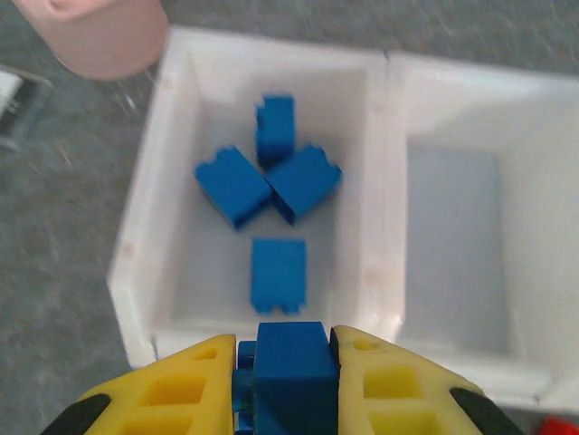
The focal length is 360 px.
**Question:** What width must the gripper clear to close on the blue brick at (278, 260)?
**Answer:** About 0.031 metres

